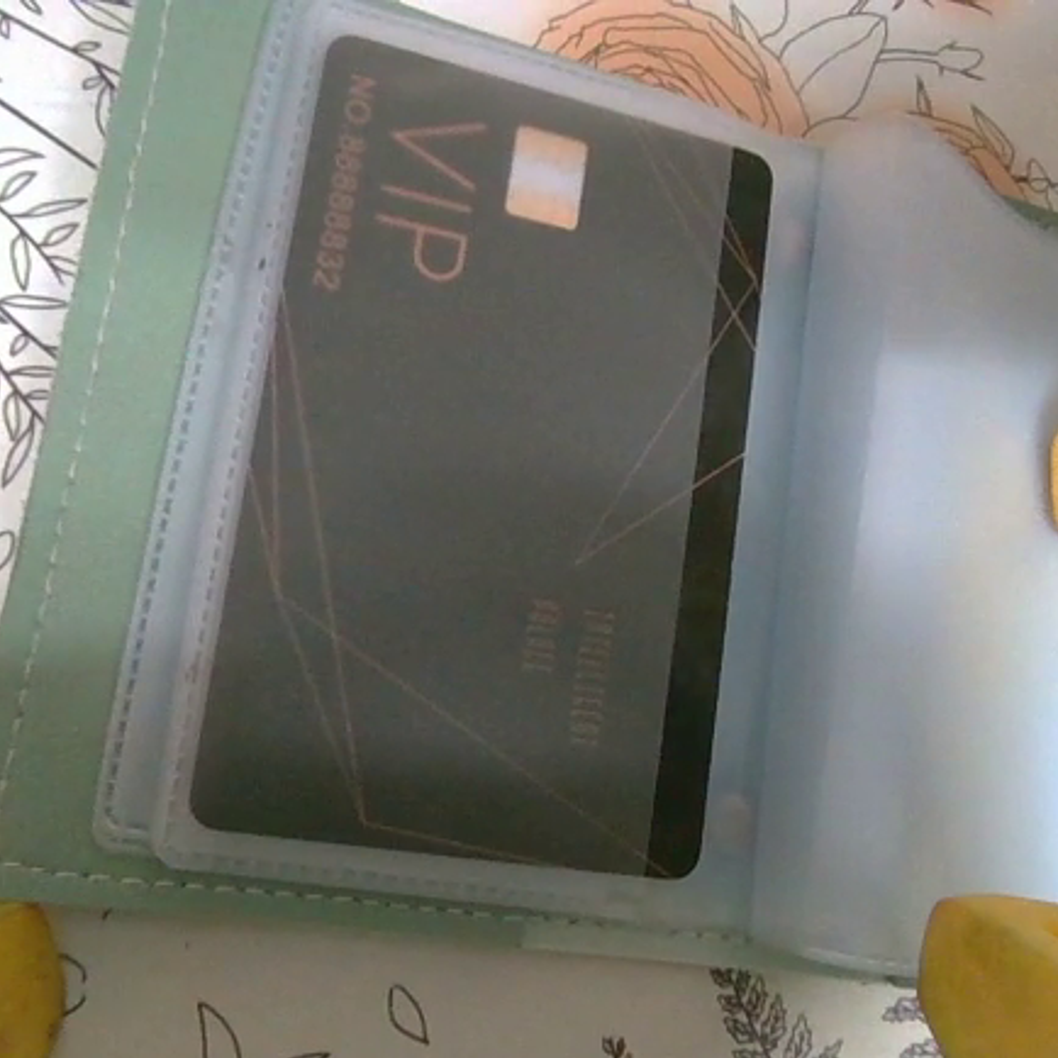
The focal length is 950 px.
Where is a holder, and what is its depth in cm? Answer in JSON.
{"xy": [62, 610], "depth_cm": 9.4}
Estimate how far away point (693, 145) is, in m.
0.112
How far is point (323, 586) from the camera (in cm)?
9.6
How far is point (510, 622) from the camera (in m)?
0.100
